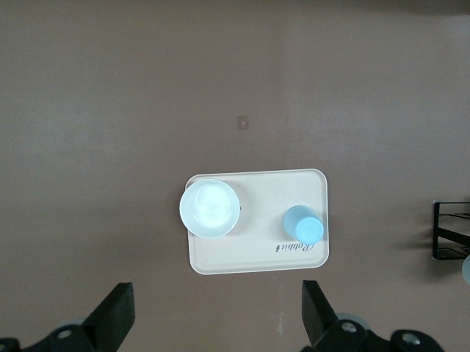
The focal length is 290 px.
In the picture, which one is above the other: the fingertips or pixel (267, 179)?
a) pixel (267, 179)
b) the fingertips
a
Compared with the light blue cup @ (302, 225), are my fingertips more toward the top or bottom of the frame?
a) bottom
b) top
a
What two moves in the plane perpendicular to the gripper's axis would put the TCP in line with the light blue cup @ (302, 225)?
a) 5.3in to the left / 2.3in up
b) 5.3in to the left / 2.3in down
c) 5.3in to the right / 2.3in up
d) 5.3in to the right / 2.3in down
d
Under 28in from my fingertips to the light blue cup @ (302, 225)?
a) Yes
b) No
a
